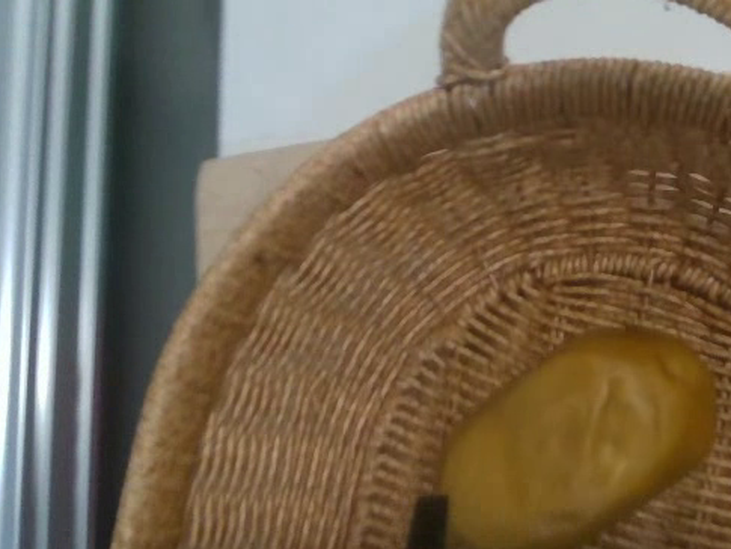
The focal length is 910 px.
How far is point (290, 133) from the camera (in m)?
0.376
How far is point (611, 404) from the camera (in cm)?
25.3
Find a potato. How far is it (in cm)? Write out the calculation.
Pixel: (579, 444)
Endpoints: (526, 374), (626, 517)
Span in pixels = sqrt((626 - 526)**2 + (517 - 374)**2) = 174 px
Physical span ~ 4.9 cm
Distance = focal length * physical span / span in pixels = 910 * 4.9 / 174 = 25.6 cm
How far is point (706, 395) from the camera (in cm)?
26.2
